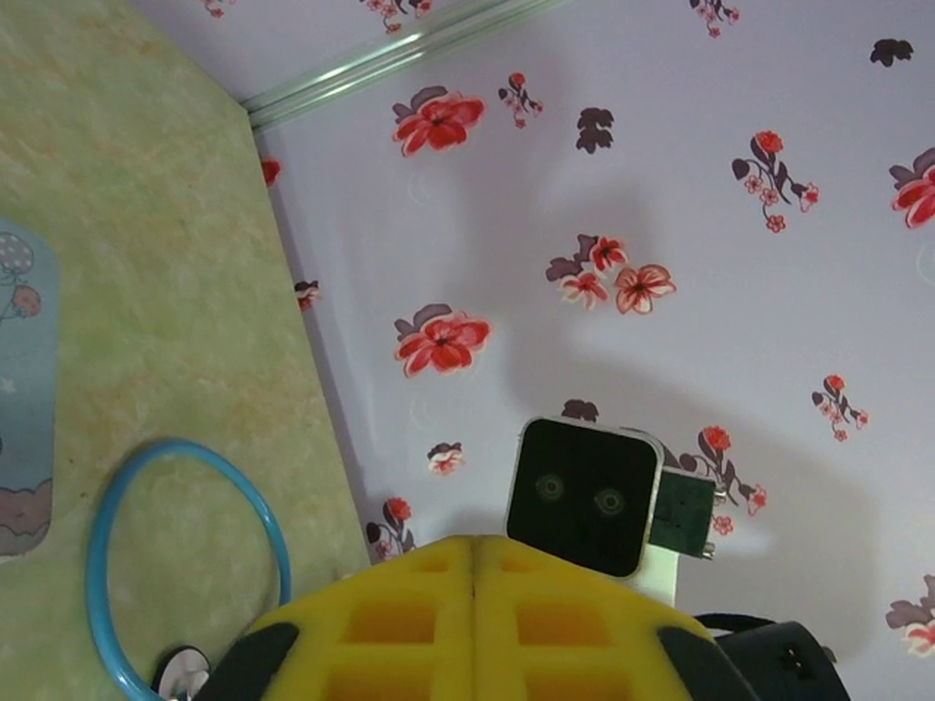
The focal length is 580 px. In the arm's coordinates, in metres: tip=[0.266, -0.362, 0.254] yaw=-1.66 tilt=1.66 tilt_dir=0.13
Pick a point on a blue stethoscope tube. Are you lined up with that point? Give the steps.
Blue stethoscope tube: pixel (102, 555)
Spot straight below the gripper: left of the image
Offset right in the image ~ 0.047 m
Offset up in the image ~ 0.168 m
Image right, in the arm's axes = (cos(yaw), sin(yaw)) = (cos(-1.66), sin(-1.66)) = (-0.089, -0.996)
Image up, in the arm's axes = (-sin(yaw), cos(yaw)) = (0.996, -0.089)
Move = offset right * image right + offset up * image up = 0.047 * (-0.089, -0.996) + 0.168 * (0.996, -0.089) = (0.163, -0.062) m
Goal = tip + move = (0.266, -0.362) + (0.163, -0.062) = (0.429, -0.424) m
Distance to move = sqrt(0.163**2 + (-0.062)**2) = 0.174 m
Lined up (within 0.02 m)? 0.174 >= 0.02, so no
